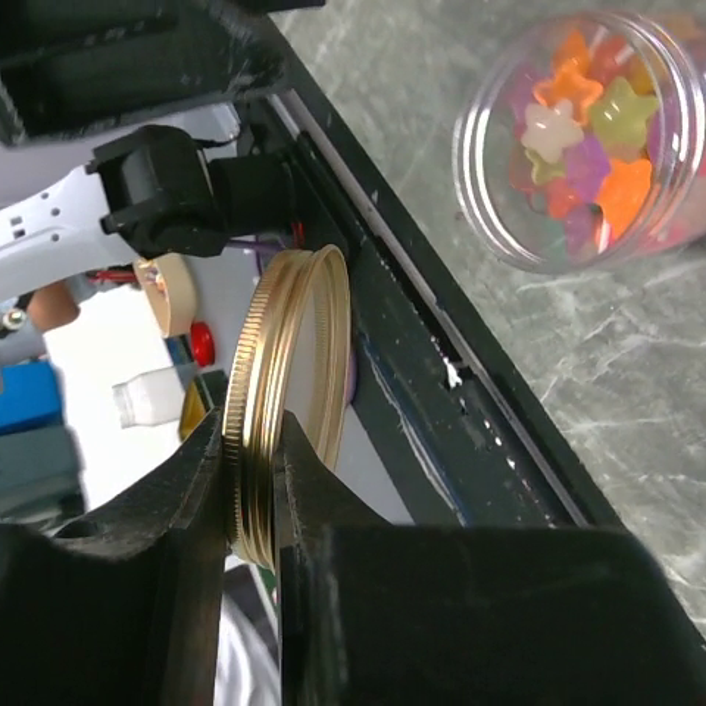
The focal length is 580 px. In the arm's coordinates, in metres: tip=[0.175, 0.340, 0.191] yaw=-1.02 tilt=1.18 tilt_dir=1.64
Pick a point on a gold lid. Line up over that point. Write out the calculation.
Gold lid: pixel (312, 375)
Going straight down, the gripper lands at: (695, 315)
Error right in the image ≈ -0.022 m
Error up in the image ≈ -0.004 m
Image right, in the arm's axes = (cos(yaw), sin(yaw)) = (cos(-1.02), sin(-1.02)) = (0.523, -0.852)
Image up, in the arm's axes = (-sin(yaw), cos(yaw)) = (0.852, 0.523)
Move = error right × image right + error up × image up = -0.022 × (0.523, -0.852) + (-0.004) × (0.852, 0.523) = (-0.015, 0.017) m
New position = tip + move = (0.175, 0.340) + (-0.015, 0.017) = (0.160, 0.357) m
Distance to move = √((-0.015)² + 0.017²) = 0.023 m
Lined up to begin with (within 0.02 m)? 0.023 ≥ 0.02, so no
